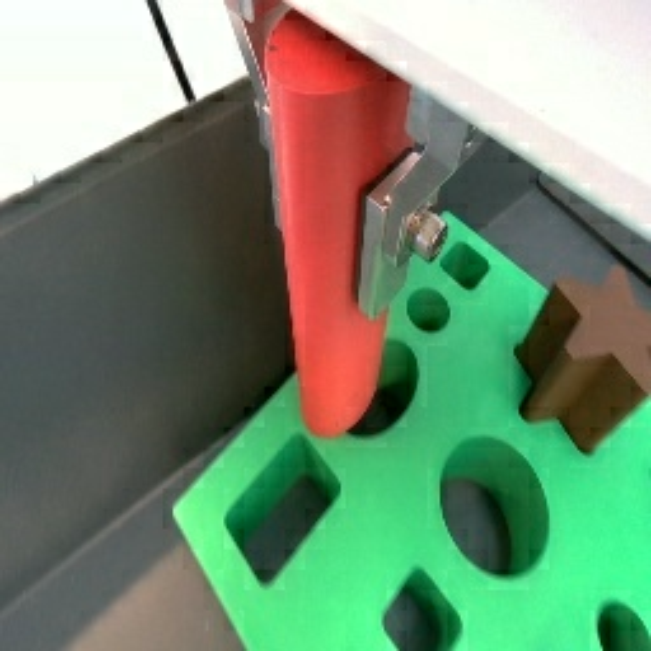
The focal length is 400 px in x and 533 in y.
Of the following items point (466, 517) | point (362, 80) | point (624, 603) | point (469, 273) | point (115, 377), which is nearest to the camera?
point (362, 80)

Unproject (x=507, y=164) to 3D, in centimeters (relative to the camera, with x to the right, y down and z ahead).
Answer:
(15.7, -10.1, 32.7)

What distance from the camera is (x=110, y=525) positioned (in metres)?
0.24

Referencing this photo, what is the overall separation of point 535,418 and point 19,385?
25.9 centimetres

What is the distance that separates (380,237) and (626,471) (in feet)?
0.58

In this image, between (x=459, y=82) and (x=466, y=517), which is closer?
(x=459, y=82)

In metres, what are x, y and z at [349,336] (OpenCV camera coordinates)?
(0.013, 0.003, 0.161)

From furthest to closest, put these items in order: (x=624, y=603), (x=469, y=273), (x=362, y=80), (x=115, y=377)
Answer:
(x=469, y=273), (x=115, y=377), (x=624, y=603), (x=362, y=80)

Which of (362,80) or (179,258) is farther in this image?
(179,258)

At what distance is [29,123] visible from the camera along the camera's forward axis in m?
0.22

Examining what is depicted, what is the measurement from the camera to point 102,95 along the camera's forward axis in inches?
9.08

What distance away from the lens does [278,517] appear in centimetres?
24.3

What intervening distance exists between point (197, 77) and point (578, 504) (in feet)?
0.99

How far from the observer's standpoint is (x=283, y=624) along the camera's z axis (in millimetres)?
176

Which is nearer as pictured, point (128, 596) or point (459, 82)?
point (459, 82)

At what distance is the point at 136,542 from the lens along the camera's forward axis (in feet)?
0.79

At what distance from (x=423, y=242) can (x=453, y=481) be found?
166 mm

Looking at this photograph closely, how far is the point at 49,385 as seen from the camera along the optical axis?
0.20m

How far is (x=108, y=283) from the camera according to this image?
19.4cm

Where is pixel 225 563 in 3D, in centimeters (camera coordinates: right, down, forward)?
(-4.4, 8.5, 18.7)

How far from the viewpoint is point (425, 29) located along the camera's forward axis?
0.07 meters

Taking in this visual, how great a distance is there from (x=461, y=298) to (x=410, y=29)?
19.3 centimetres

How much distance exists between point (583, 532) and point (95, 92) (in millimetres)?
314
